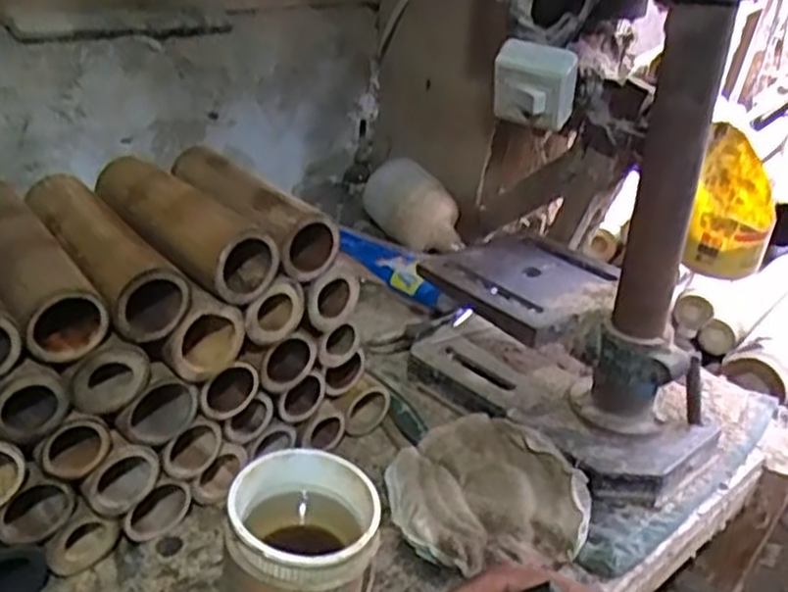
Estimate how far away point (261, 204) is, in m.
0.606
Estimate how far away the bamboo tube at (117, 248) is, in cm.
55.5
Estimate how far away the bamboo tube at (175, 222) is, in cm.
58.7
